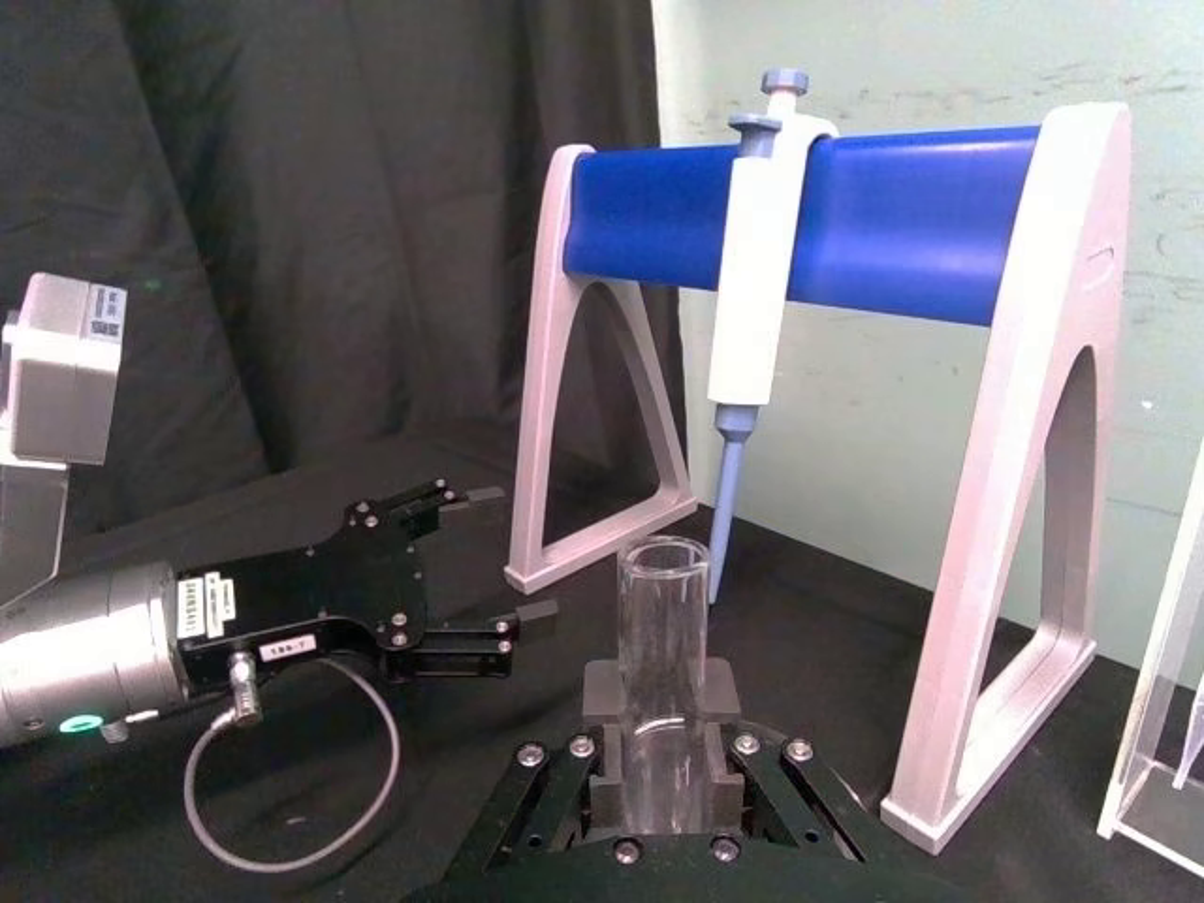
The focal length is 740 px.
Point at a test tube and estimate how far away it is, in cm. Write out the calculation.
Location: (646, 582)
Edge pixels: (623, 685), (702, 685)
Span in pixels = 702 − 623 = 79 px
Real span ≈ 1.5 cm
Distance from the camera = focal length × real span / span in pixels = 740 × 1.5 / 79 = 14.1 cm
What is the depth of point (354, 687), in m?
0.425
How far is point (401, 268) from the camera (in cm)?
72.9
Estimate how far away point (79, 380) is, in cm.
19.6
